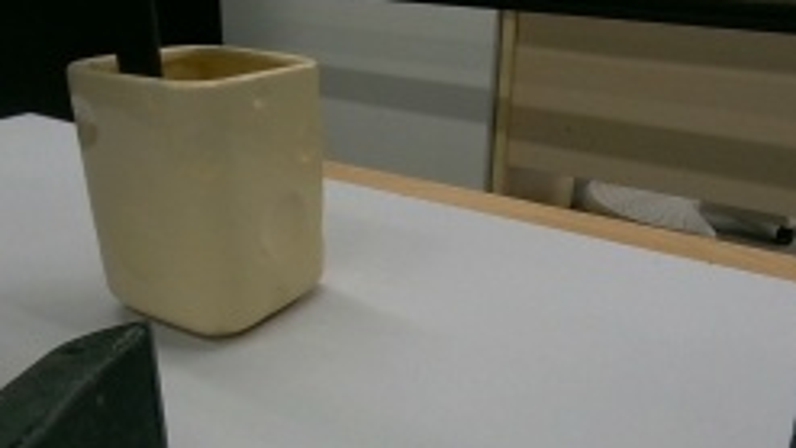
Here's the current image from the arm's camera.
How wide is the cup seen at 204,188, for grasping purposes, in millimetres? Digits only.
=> 97
